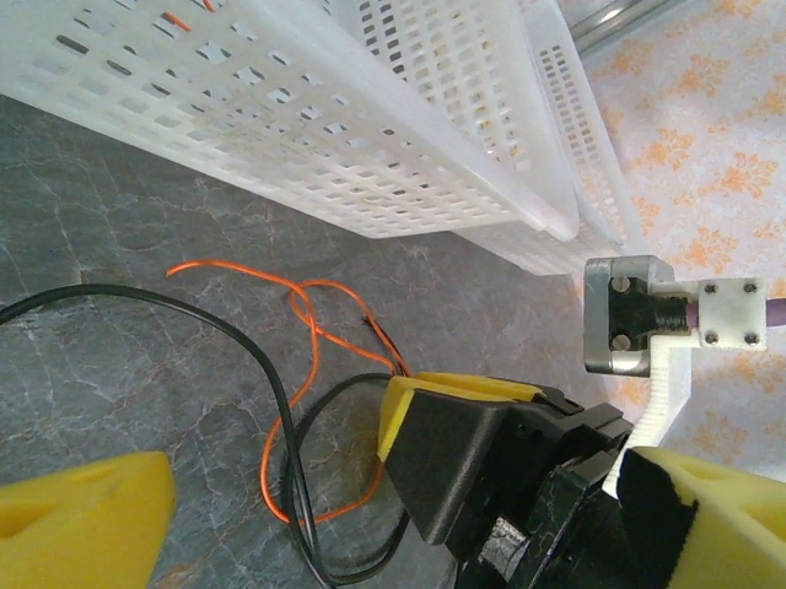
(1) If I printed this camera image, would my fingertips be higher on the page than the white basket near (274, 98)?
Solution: no
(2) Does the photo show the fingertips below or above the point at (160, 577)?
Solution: above
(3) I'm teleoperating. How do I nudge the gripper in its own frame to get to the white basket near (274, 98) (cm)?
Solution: 3 cm to the left, 6 cm up, 7 cm forward
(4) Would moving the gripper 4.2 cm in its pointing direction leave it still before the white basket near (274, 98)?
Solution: yes
